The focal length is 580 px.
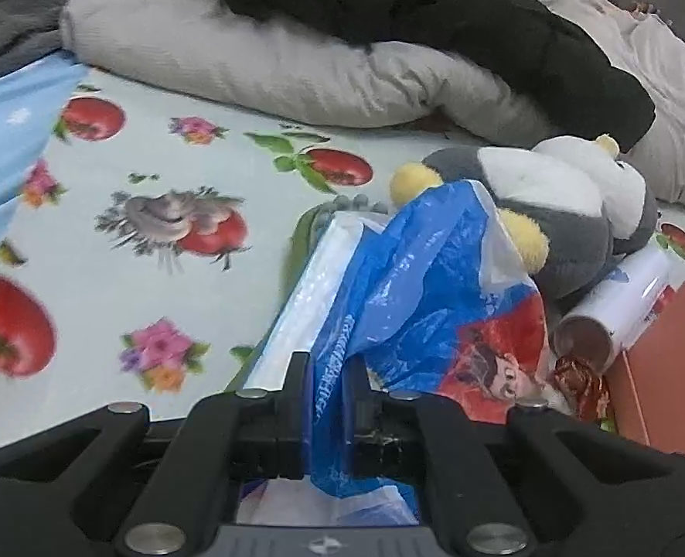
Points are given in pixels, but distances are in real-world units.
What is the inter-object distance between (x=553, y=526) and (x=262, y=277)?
0.39m

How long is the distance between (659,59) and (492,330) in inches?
48.44

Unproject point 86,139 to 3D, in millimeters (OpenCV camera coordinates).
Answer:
(-234, -124, 483)

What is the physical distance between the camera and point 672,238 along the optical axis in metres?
0.71

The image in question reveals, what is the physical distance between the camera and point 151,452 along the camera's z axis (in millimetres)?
89

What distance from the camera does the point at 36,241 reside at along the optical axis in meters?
0.38

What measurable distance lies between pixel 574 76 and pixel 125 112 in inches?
19.45

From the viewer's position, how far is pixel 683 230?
738mm

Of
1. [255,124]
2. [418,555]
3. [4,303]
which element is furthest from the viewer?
[255,124]

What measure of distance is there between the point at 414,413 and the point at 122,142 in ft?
1.56

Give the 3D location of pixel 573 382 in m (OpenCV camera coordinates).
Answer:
(0.187, 0.087, 0.441)

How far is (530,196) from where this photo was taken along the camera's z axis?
462 millimetres

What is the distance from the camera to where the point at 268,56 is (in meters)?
0.61

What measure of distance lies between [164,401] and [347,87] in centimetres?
41.0

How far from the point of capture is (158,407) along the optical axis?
347 millimetres

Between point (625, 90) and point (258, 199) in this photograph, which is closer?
point (258, 199)

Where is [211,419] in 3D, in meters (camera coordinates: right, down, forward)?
(-0.021, 0.024, 0.092)

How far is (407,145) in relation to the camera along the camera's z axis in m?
0.65

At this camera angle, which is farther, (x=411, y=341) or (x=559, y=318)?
(x=559, y=318)

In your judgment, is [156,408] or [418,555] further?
[156,408]

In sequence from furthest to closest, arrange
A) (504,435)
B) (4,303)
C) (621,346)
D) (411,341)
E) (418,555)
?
(621,346), (4,303), (411,341), (504,435), (418,555)

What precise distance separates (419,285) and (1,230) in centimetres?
35.8

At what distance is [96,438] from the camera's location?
0.271 ft
